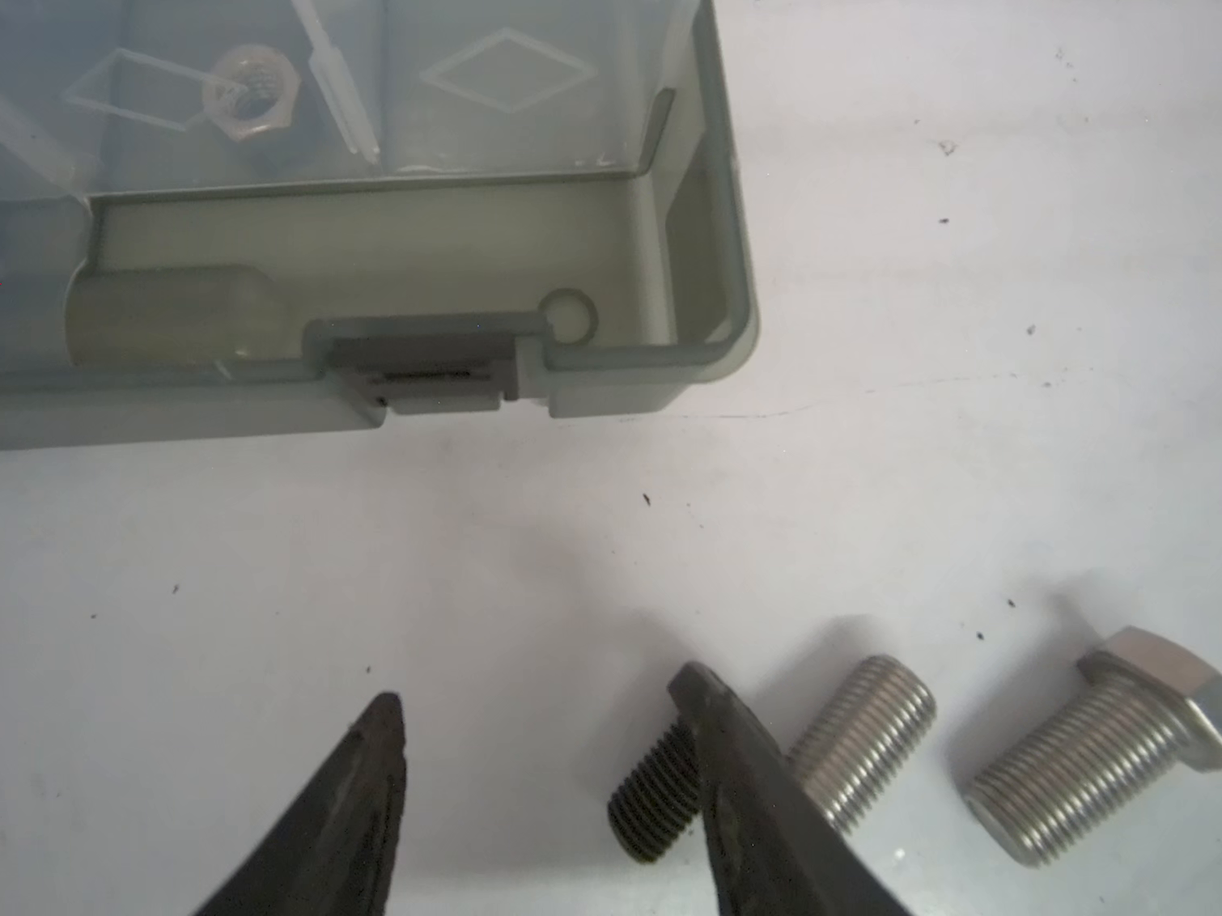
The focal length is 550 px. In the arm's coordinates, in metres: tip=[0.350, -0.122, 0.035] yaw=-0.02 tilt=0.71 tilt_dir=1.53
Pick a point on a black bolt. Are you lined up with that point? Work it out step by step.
Black bolt: at (655, 803)
Where the gripper would land if it went straight down: (546, 694)
Offset right in the image: about 0.021 m
Offset up in the image: about -0.016 m
Image right, in the arm's axes = (cos(yaw), sin(yaw)) = (cos(-0.02), sin(-0.02)) = (1.000, -0.020)
Image up, in the arm's axes = (-sin(yaw), cos(yaw)) = (0.020, 1.000)
Move = offset right * image right + offset up * image up = 0.021 * (1.000, -0.020) + (-0.016) * (0.020, 1.000) = (0.021, -0.016) m
New position = tip + move = (0.350, -0.122) + (0.021, -0.016) = (0.371, -0.138) m
Distance to move = sqrt(0.021^2 + (-0.016)^2) = 0.026 m
Lined up (within 0.02 m)? 0.026 >= 0.02, so no
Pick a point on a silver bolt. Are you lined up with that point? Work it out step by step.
Silver bolt: at (1157, 711)
Where the gripper would land if it went straight down: (546, 694)
Offset right in the image: about 0.119 m
Offset up in the image: about -0.001 m
Image right, in the arm's axes = (cos(yaw), sin(yaw)) = (cos(-0.02), sin(-0.02)) = (1.000, -0.020)
Image up, in the arm's axes = (-sin(yaw), cos(yaw)) = (0.020, 1.000)
Move = offset right * image right + offset up * image up = 0.119 * (1.000, -0.020) + (-0.001) * (0.020, 1.000) = (0.119, -0.003) m
New position = tip + move = (0.350, -0.122) + (0.119, -0.003) = (0.469, -0.125) m
Distance to move = sqrt(0.119^2 + (-0.003)^2) = 0.119 m
Lined up (within 0.02 m)? 0.119 >= 0.02, so no
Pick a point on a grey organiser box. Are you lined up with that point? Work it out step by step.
Grey organiser box: at (180, 192)
Where the gripper would land if it went straight down: (546, 694)
Offset right in the image: about -0.094 m
Offset up in the image: about 0.113 m
Image right, in the arm's axes = (cos(yaw), sin(yaw)) = (cos(-0.02), sin(-0.02)) = (1.000, -0.020)
Image up, in the arm's axes = (-sin(yaw), cos(yaw)) = (0.020, 1.000)
Move = offset right * image right + offset up * image up = -0.094 * (1.000, -0.020) + 0.113 * (0.020, 1.000) = (-0.092, 0.115) m
New position = tip + move = (0.350, -0.122) + (-0.092, 0.115) = (0.258, -0.007) m
Distance to move = sqrt((-0.092)^2 + 0.115^2) = 0.147 m
Lined up (within 0.02 m)? 0.147 >= 0.02, so no
